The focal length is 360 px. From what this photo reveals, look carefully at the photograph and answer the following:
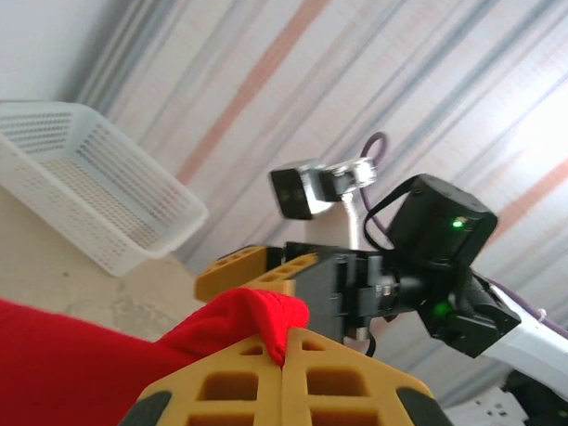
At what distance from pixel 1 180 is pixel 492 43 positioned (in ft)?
2.752

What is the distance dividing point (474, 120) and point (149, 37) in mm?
639

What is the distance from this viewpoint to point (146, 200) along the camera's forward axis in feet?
2.510

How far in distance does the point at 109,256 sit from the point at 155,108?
340mm

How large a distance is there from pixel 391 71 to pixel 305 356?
670 millimetres

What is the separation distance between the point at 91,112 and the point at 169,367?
77.5 cm

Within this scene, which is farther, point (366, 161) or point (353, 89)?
point (353, 89)

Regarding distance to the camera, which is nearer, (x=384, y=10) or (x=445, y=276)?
(x=445, y=276)

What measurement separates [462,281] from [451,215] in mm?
64

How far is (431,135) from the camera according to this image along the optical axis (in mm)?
666

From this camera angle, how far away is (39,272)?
0.510m

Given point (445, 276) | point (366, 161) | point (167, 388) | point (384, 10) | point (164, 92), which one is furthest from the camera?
point (164, 92)

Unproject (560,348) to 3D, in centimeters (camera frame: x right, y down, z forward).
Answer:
(28.3, 13.9, 37.1)

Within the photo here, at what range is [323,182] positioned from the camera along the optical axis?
0.262m

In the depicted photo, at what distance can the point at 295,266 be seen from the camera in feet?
0.721

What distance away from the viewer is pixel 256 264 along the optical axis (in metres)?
0.273

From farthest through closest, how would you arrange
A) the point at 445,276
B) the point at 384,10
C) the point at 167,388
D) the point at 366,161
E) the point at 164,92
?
the point at 164,92, the point at 384,10, the point at 445,276, the point at 366,161, the point at 167,388

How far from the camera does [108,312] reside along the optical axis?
1.774ft

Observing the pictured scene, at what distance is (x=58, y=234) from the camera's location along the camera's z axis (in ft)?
1.908

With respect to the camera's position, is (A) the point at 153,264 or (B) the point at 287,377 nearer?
(B) the point at 287,377

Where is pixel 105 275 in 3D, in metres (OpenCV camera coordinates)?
(-0.295, 0.103, 0.589)

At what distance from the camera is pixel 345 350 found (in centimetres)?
7.8

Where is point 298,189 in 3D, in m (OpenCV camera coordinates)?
(0.010, -0.017, 0.263)
